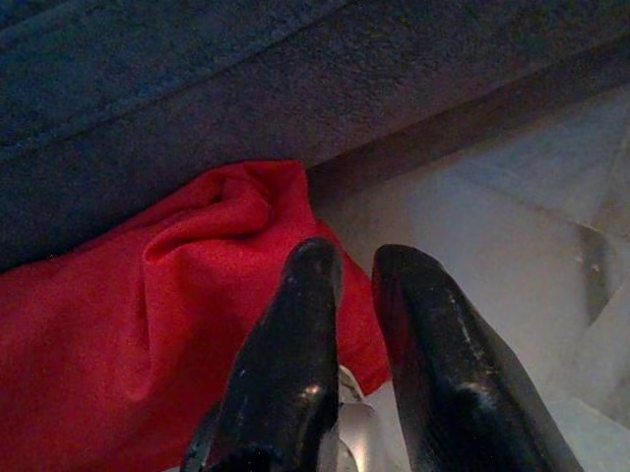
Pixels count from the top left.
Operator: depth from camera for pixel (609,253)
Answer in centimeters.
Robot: ~41.2 cm
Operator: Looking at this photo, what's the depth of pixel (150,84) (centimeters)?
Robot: ~15.0 cm
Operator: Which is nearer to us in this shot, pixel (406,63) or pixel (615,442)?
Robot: Pixel (406,63)
